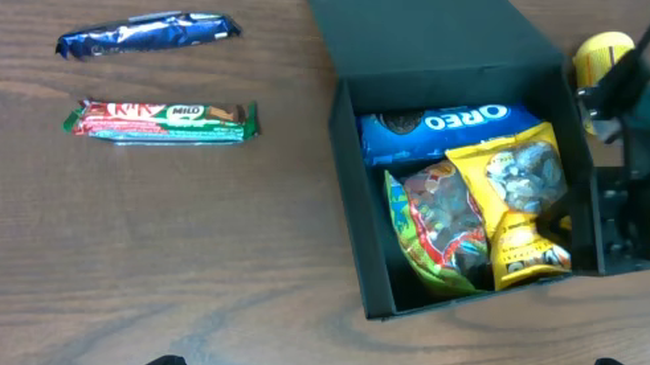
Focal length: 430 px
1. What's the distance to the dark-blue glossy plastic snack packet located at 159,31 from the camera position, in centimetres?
Looks like 35.3 cm.
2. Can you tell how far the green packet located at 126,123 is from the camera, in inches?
The depth is 12.9 in.
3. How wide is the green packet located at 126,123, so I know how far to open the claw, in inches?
1.2 in wide.
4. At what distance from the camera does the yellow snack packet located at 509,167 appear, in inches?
Approximately 14.2 in.
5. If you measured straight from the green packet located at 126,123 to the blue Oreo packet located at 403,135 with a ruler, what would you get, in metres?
Roughly 0.216 m.
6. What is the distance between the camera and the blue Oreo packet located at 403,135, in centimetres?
Around 35.9 cm.
